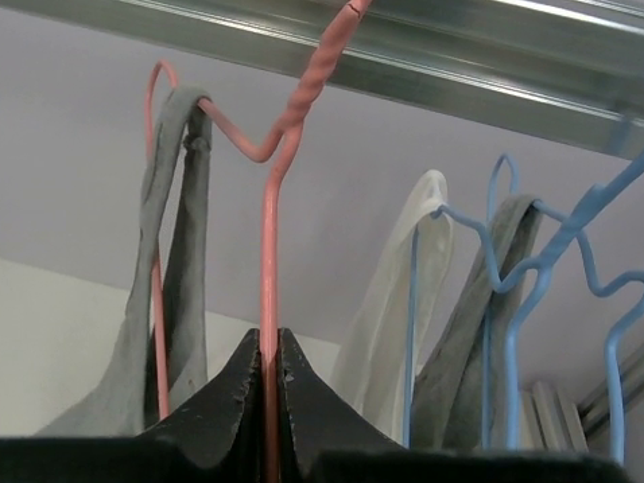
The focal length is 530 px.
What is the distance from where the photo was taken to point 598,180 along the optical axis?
1.672ft

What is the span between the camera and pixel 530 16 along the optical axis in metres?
0.128

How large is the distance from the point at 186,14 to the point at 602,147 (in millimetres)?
112

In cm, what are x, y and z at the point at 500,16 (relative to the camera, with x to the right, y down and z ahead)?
(4.1, -5.2, 12.8)

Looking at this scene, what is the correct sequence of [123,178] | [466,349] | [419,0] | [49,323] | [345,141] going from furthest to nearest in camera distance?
[49,323] → [123,178] → [345,141] → [466,349] → [419,0]

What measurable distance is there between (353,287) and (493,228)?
32.1 centimetres

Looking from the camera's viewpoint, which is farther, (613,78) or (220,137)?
(220,137)

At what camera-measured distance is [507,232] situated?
0.999ft

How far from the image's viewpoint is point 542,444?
25.43 inches

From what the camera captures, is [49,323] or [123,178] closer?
[123,178]

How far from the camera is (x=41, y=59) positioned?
0.487 m

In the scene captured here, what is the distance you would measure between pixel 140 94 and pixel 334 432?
1.599ft

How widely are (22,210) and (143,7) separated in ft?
1.882

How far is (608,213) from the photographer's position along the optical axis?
1.741 ft

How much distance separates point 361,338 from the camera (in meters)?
0.381

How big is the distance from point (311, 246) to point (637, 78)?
477 millimetres

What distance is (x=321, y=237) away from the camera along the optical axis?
58.9cm

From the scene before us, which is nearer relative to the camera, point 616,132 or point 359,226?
point 616,132

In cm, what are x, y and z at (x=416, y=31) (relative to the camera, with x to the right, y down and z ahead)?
(2.3, -5.1, 13.2)

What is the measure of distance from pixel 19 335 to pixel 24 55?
12.39 inches

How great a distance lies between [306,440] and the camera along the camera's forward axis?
7.6cm

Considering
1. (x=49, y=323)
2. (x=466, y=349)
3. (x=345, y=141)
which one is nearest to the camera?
(x=466, y=349)

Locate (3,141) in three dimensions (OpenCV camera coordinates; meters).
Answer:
(-0.346, -0.109, 0.551)
